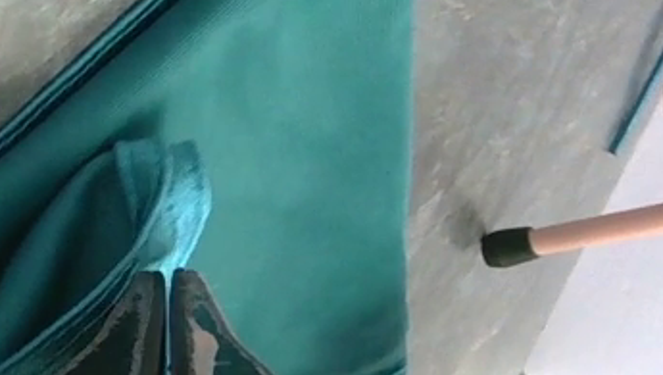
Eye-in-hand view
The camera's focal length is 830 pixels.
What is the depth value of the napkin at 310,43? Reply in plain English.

7.4 inches.

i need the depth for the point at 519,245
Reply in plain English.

Estimated at 17.5 inches.

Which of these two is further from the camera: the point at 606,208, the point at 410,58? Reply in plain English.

The point at 606,208, by depth.

